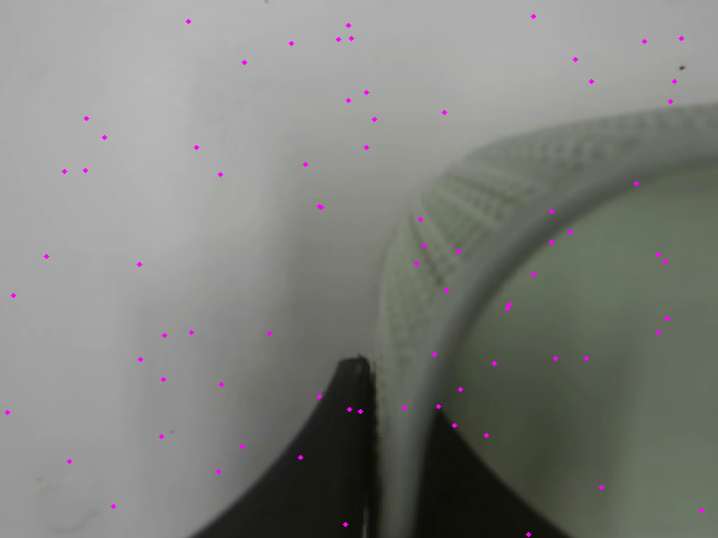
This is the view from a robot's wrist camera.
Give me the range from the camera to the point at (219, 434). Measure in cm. 21.4cm.
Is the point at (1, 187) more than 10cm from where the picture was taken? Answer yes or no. Yes.
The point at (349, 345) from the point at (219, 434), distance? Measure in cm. 5.6cm.
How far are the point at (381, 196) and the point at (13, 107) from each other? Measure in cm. 11.8cm.
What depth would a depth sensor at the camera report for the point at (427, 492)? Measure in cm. 7.5cm.
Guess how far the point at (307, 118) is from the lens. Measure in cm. 19.3cm.
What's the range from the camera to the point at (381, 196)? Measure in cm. 20.1cm.
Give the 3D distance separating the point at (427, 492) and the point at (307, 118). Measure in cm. 14.3cm.
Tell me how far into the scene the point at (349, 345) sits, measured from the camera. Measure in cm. 21.0cm.
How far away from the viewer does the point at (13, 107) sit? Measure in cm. 18.4cm.
